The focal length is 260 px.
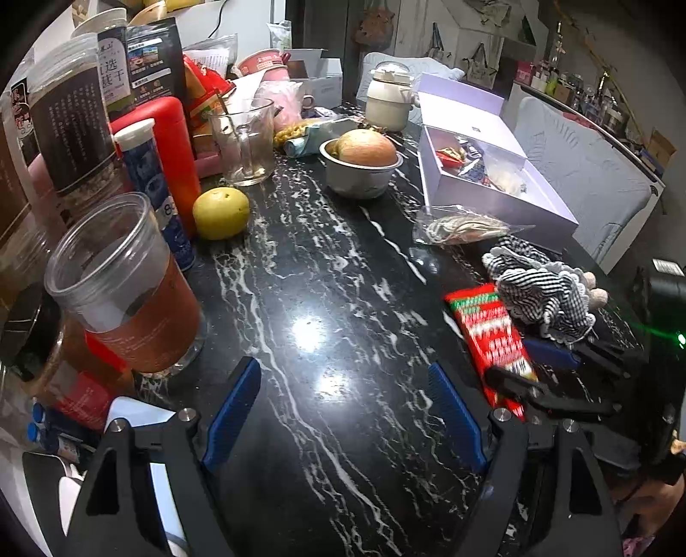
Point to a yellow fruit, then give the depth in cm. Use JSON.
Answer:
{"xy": [221, 212], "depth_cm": 21.6}

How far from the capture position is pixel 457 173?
1.228ft

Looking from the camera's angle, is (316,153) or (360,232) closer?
(360,232)

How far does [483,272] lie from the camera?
247 millimetres

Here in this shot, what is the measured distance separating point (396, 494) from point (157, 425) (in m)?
0.140

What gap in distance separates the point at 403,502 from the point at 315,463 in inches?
2.45

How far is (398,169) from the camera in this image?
374mm

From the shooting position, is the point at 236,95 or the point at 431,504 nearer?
the point at 431,504

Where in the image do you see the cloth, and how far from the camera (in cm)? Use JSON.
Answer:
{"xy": [545, 291], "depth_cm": 17.5}

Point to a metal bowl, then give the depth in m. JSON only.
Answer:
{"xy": [360, 180], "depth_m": 0.272}

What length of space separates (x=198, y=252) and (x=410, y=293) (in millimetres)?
211

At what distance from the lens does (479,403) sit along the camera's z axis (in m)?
0.076

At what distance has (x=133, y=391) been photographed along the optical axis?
0.145 metres

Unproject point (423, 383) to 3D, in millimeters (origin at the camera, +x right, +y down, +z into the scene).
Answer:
(58, 67, 174)

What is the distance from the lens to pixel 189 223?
236 millimetres

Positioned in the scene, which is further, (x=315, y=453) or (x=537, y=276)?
(x=537, y=276)

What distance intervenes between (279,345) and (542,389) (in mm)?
183

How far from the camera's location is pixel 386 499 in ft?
0.403

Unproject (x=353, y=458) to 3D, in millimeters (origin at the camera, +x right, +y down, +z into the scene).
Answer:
(7, 105, 140)

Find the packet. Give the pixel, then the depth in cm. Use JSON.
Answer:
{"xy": [489, 330], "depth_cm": 18.9}

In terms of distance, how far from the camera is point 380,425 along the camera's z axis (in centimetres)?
15.4
